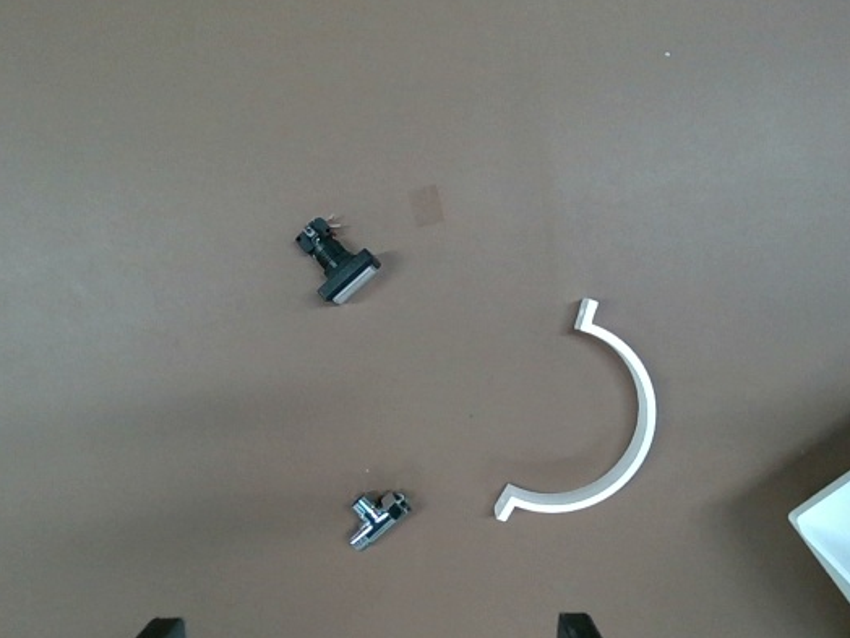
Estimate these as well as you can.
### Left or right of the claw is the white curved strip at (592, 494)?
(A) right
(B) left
(A) right

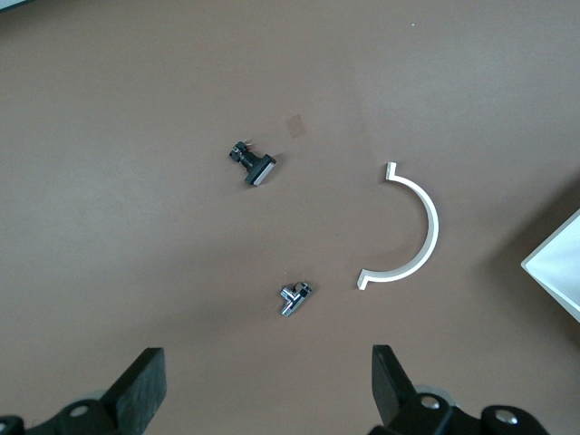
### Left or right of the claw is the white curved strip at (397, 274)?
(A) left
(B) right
(B) right

